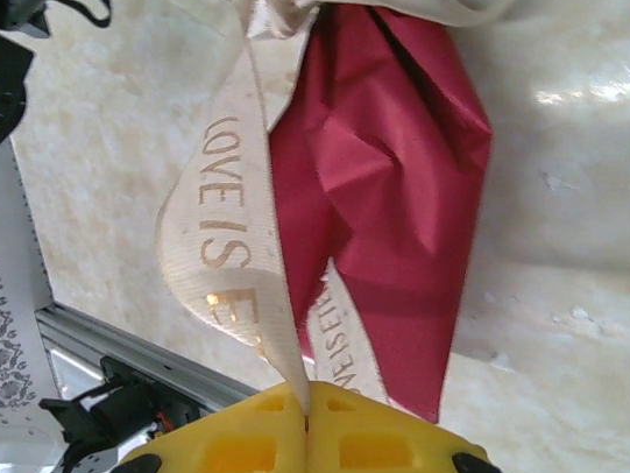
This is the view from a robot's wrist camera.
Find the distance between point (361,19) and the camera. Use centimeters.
I'd estimate 20.9 centimeters.
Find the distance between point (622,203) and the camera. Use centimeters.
I'd estimate 22.2 centimeters.
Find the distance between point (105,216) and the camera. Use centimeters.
I'd estimate 51.7 centimeters.
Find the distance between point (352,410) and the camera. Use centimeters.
I'd estimate 7.7 centimeters.
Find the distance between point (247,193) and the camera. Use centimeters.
I'd estimate 8.9 centimeters.
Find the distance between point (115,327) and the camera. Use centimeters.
I'd estimate 59.0 centimeters.
